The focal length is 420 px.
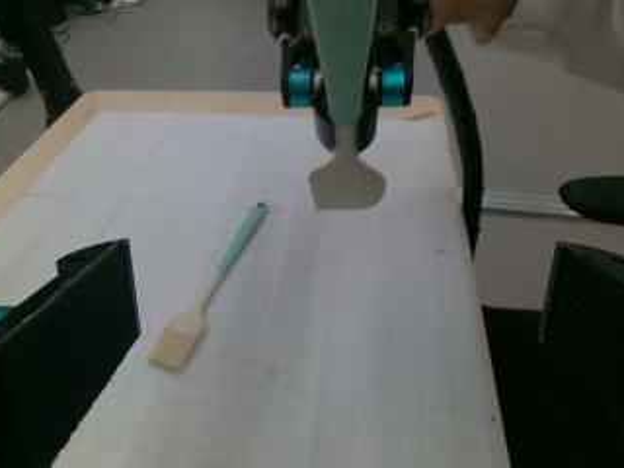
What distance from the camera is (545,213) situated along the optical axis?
1288mm

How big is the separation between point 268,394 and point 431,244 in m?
0.212

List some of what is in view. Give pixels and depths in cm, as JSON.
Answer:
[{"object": "pastry brush", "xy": [209, 287], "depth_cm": 38.4}]

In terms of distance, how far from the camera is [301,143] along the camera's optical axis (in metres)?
0.546

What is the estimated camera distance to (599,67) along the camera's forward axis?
0.976ft

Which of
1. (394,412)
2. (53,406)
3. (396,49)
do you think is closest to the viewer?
(53,406)

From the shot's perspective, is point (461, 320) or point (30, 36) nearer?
point (461, 320)

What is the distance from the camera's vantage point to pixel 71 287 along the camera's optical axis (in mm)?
70

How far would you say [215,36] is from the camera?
237.1 cm

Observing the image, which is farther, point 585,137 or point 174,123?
point 585,137

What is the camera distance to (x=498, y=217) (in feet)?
4.257

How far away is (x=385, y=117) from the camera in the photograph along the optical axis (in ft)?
1.961

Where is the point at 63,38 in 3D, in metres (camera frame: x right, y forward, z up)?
(-1.484, 2.453, 1.171)

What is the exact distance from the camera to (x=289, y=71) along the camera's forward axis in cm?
18.3

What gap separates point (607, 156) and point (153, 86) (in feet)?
6.203

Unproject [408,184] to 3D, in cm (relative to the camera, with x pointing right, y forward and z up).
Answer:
(10.9, 48.4, 5.6)

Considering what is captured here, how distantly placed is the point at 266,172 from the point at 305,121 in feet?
0.395
